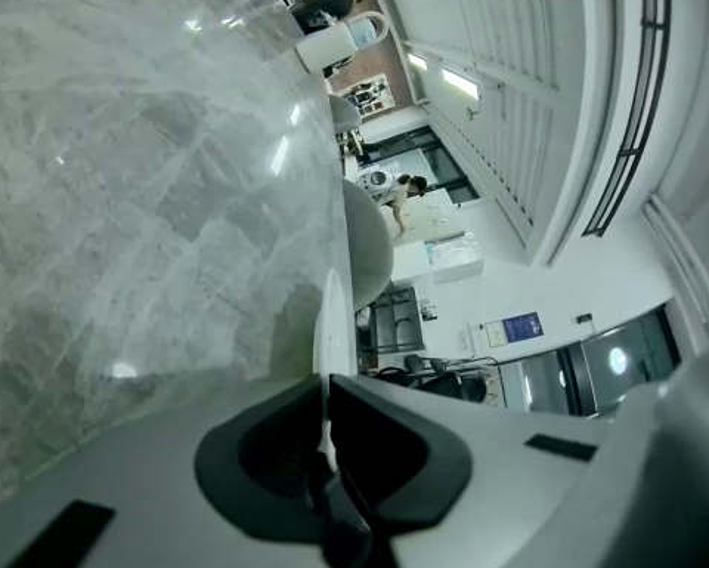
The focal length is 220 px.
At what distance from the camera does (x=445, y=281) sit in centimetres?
289.7

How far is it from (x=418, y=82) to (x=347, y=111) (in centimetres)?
577.5

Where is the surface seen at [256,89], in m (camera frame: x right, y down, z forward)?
(-0.094, -0.199, 0.165)

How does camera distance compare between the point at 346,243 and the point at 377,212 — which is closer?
the point at 346,243

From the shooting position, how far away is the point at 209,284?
3.76 inches

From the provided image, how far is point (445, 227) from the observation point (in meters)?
2.835

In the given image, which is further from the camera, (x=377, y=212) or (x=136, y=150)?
(x=377, y=212)

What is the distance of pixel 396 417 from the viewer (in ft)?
0.232

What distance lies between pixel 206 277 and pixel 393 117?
6186 mm

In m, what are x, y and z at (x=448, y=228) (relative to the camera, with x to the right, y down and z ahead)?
(1.242, -0.708, 2.816)

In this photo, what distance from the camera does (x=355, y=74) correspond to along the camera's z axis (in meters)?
3.948

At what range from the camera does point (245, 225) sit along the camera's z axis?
129 millimetres

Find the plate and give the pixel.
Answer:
(328, 321)

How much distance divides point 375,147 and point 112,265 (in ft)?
19.341

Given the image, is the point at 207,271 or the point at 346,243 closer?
the point at 207,271

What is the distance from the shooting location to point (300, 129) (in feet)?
0.857

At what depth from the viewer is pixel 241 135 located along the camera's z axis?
13.6 cm

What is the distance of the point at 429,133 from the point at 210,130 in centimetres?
608.6
